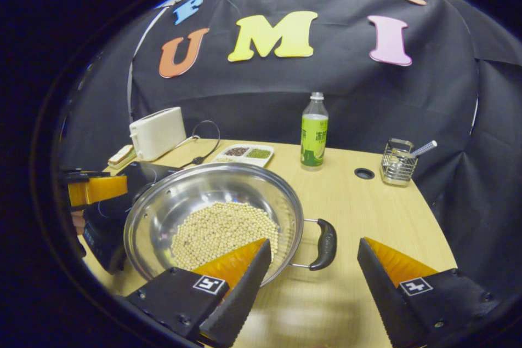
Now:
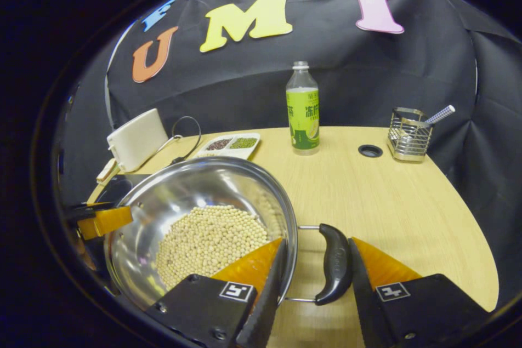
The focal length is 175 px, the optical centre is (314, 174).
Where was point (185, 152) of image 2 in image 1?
[204, 153]
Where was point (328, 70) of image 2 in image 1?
[339, 97]
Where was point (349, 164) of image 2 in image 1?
[345, 182]
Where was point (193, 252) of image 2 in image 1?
[211, 236]
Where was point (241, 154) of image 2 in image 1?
[258, 163]
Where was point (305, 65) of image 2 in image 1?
[321, 96]
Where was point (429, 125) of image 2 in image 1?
[415, 156]
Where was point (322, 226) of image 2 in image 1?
[319, 220]
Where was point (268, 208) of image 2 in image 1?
[284, 209]
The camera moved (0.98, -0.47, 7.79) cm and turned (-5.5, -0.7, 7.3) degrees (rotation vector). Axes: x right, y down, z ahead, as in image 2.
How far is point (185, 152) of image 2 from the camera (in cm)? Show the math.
In image 1: (204, 153)
Lens distortion: too large to triangulate
Estimated depth ≈ 40.8 cm
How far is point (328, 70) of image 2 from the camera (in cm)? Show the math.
In image 1: (339, 97)
Lens distortion: too large to triangulate
Estimated depth ≈ 49.0 cm
